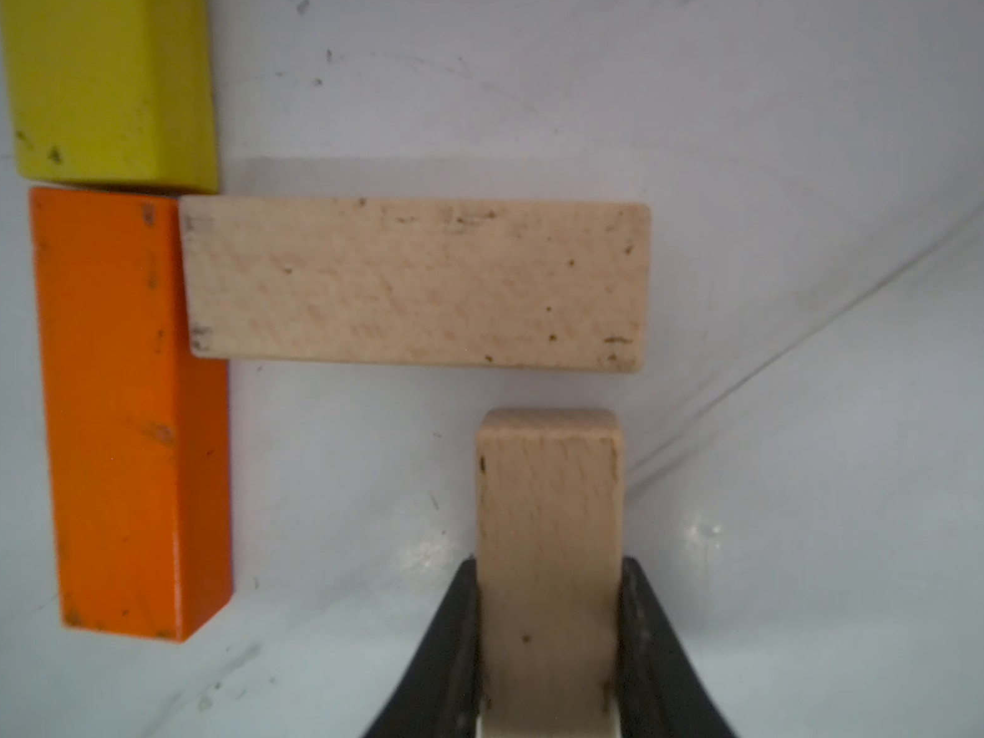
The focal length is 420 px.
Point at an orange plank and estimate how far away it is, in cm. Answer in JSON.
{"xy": [129, 412], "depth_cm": 8.4}
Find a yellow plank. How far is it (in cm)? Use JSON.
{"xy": [111, 89], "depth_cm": 7.6}
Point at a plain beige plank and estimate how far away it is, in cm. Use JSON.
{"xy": [547, 484], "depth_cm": 7.7}
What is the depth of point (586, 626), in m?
0.079
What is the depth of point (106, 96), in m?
0.076
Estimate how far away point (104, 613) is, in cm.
9.0
